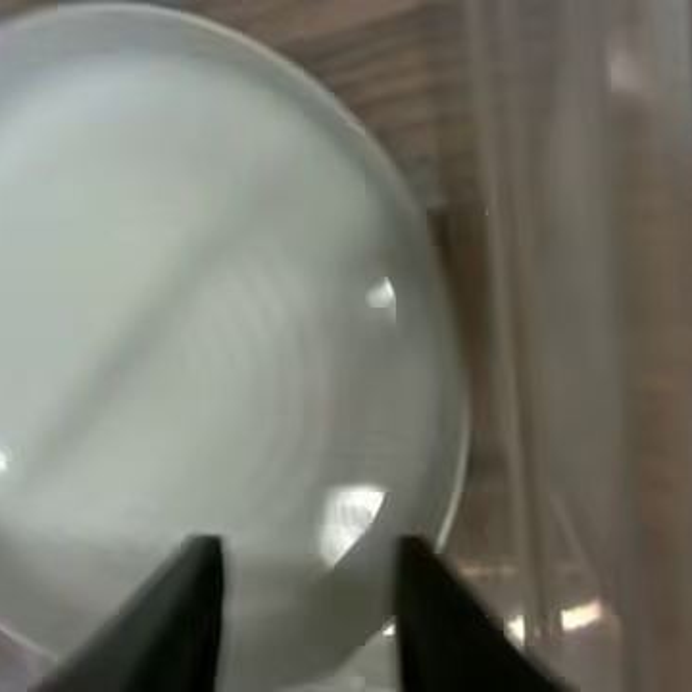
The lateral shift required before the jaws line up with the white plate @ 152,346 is 4.6 cm left.
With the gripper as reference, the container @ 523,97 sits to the right.
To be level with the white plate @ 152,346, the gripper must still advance 10.5 cm.
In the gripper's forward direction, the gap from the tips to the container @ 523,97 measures 11.3 cm.
